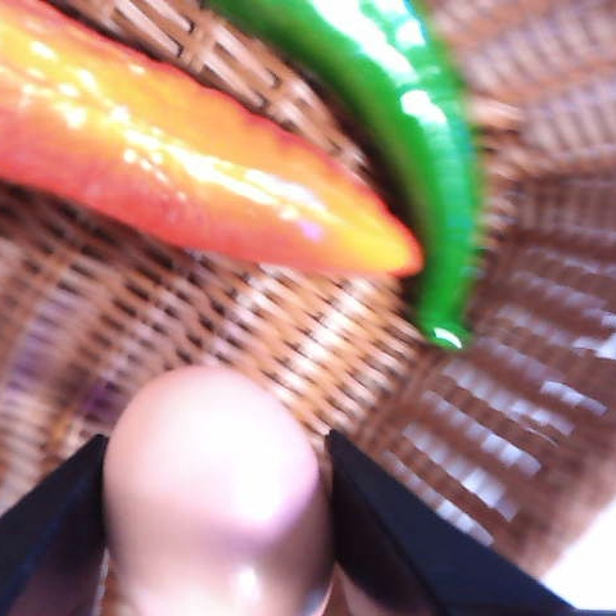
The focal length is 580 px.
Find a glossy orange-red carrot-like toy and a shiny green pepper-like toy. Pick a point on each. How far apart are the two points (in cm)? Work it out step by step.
Glossy orange-red carrot-like toy: pixel (108, 127), depth ≈ 10.8 cm
Shiny green pepper-like toy: pixel (404, 127), depth ≈ 12.7 cm
Gap in the image plane ≈ 6.1 cm
Depth gap = 12.7 − 10.8 = 1.9 cm
Straight-line distance = √(gap in the image plane² + depth gap²) = √(6.1² + 1.9²) = 6.4 cm
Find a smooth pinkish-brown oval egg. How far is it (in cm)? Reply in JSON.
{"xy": [216, 494], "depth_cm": 8.6}
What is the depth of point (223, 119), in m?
0.12
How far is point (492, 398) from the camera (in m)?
0.16
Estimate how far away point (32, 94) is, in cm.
10.2
